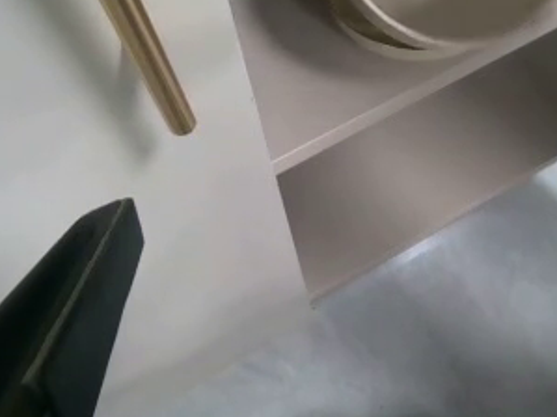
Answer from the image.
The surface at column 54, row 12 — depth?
~0.214 meters

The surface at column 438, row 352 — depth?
~0.759 meters

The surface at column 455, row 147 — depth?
~0.698 meters

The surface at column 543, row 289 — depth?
~0.774 meters

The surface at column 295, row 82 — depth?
~0.428 meters

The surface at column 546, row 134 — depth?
~0.695 meters

